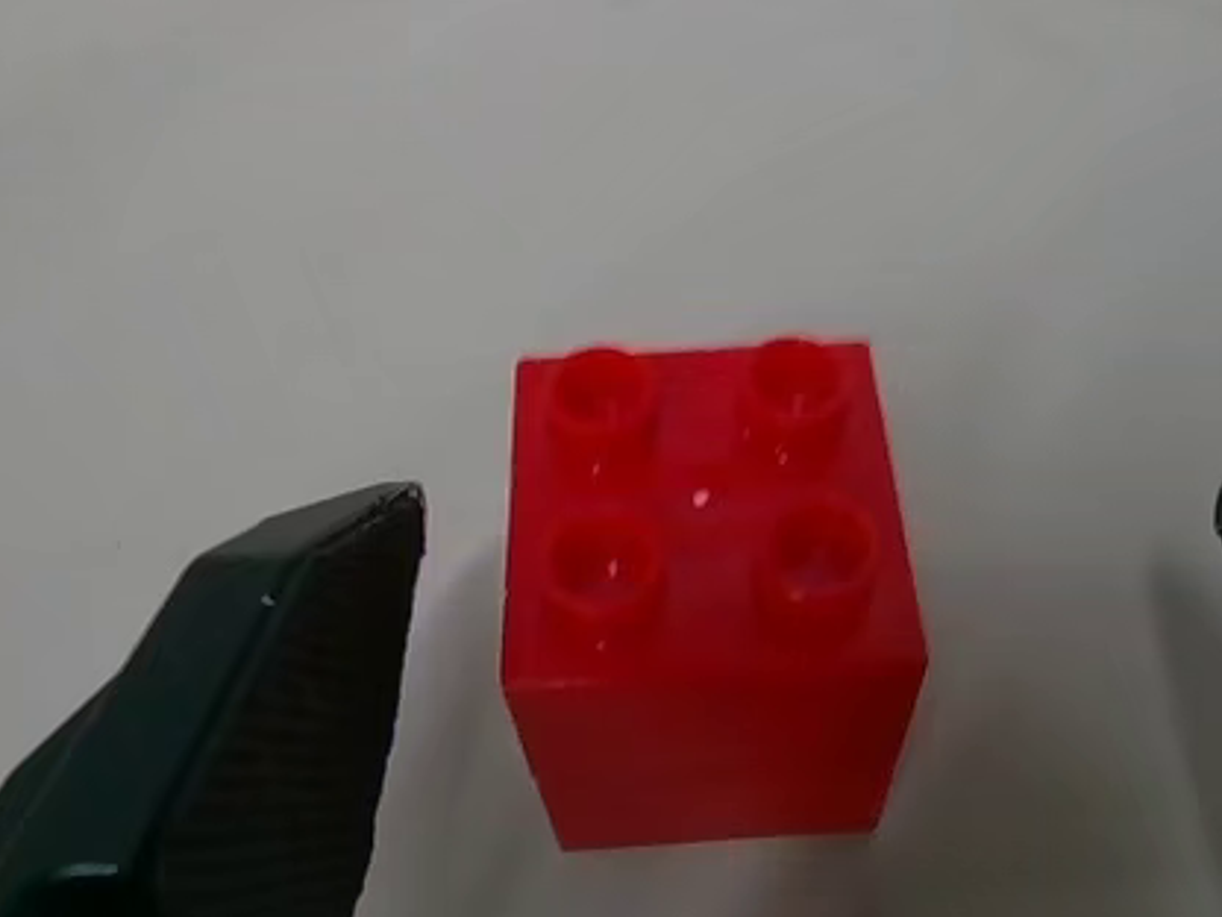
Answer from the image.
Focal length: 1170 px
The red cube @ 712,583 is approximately 30 millimeters in width.
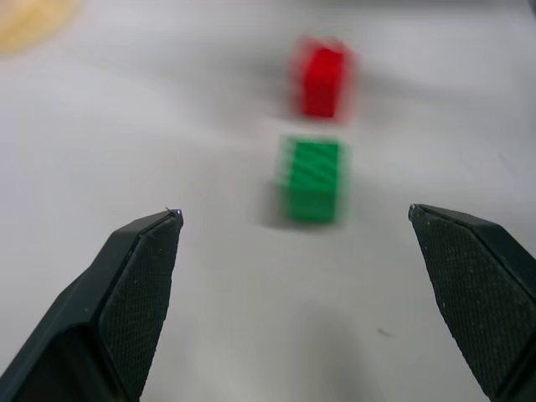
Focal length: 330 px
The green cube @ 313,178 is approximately 27 millimeters in width.
